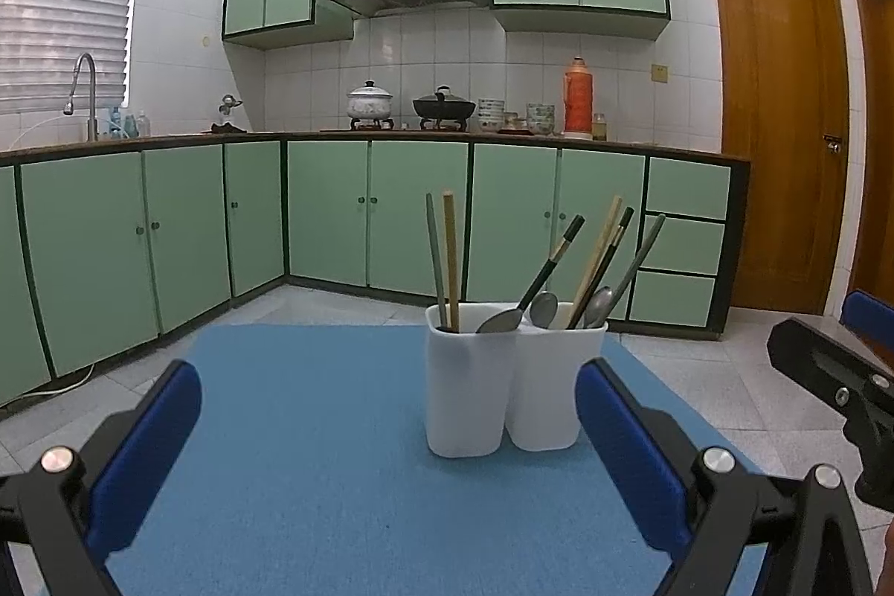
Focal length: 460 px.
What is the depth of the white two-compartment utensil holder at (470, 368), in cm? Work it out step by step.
Actual span ~ 7.0 cm
Edge pixels: (427, 380), (512, 380)
Span in pixels = 512 - 427 = 85 px
Distance = focal length * actual span / span in pixels = 460 * 7.0 / 85 = 37.9 cm
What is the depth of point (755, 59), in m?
1.695
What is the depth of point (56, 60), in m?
1.458
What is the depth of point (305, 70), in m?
2.708
